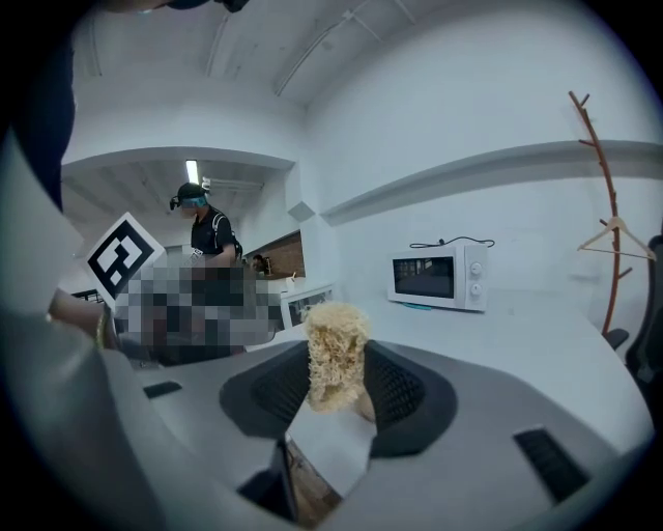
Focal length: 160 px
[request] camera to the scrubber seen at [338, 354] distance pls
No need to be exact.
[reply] From where the picture was taken, the scrubber seen at [338, 354] is about 0.1 m away.
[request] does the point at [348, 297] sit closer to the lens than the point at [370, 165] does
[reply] no
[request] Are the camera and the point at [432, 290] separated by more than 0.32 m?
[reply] yes
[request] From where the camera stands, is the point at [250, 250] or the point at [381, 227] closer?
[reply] From the camera's viewpoint, the closer of the point at [250, 250] and the point at [381, 227] is the point at [381, 227].
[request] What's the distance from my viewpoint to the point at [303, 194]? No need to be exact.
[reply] The point at [303, 194] appears at a camera distance of 1.6 m.
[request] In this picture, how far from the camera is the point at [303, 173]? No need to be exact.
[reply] The point at [303, 173] appears at a camera distance of 1.6 m.
